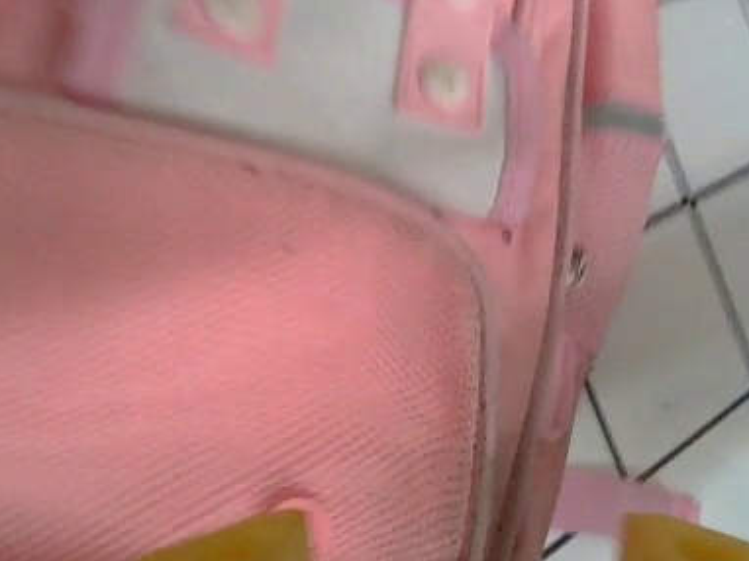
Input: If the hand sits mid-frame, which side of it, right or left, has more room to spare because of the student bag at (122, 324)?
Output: right
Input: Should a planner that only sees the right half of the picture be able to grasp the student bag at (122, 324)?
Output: no
